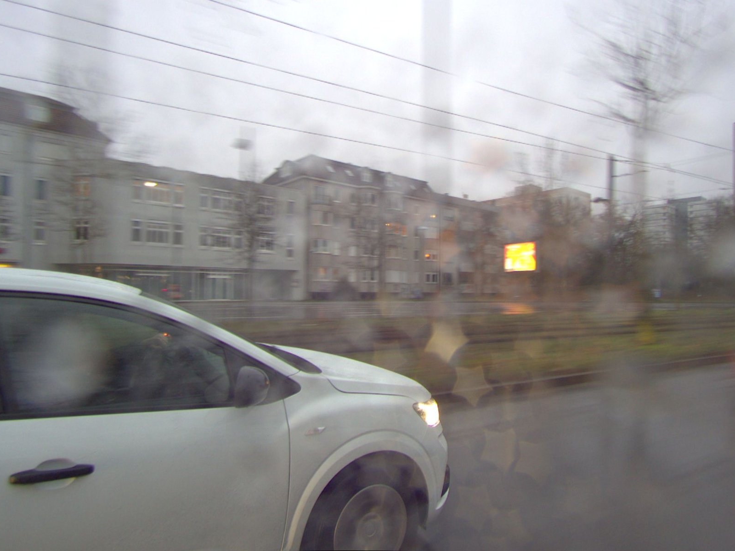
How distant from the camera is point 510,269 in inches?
1711

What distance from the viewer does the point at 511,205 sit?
59921 mm

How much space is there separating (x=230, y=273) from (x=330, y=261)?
12629mm

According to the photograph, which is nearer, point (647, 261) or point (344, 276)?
point (647, 261)

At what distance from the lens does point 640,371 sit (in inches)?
300

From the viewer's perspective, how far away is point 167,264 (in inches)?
1503

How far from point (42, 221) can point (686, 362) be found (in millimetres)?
43373

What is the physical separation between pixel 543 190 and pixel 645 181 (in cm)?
1348

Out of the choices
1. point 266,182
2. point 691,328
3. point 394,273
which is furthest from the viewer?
point 394,273

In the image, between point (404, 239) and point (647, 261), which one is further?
point (404, 239)

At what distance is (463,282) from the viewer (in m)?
66.0

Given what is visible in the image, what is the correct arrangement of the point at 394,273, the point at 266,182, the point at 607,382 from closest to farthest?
1. the point at 607,382
2. the point at 266,182
3. the point at 394,273

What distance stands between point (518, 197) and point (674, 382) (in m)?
57.7

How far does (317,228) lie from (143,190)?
700 inches

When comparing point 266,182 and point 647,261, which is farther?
point 266,182

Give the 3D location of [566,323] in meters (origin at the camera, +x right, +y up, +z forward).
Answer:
(6.82, -1.57, 15.74)

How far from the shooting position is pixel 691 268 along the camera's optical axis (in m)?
55.6

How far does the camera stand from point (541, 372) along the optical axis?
6756 millimetres

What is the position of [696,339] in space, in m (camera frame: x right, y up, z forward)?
(7.33, -1.36, 10.30)

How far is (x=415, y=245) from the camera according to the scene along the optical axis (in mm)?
60287

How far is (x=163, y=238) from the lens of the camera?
4012 centimetres

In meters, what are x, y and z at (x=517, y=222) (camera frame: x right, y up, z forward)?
(19.09, 6.48, 58.36)

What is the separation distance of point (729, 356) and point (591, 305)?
47.7 ft
